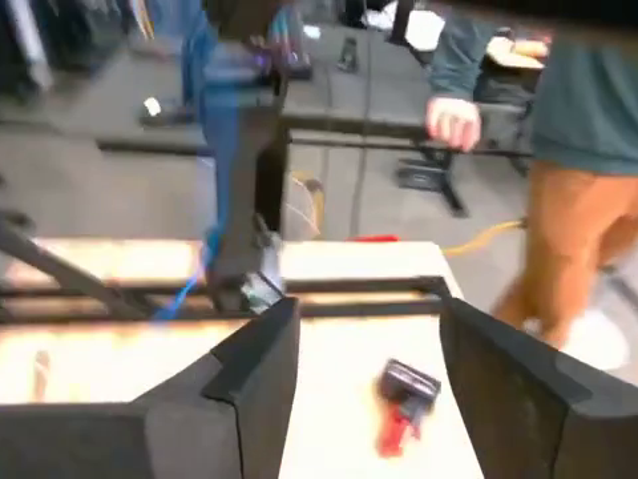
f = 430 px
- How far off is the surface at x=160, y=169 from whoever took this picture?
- About 237.4 cm.
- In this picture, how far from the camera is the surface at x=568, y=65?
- I'd say 79.4 cm.
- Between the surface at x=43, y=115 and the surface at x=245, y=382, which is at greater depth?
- The surface at x=43, y=115 is the more distant one.
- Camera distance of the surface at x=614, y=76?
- 74.0 cm.
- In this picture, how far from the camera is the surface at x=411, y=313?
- 73.2 cm, roughly.
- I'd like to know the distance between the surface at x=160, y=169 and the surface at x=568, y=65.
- Estimated: 207.2 cm.
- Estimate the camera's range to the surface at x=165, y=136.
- The surface at x=165, y=136 sits about 83.1 cm away.
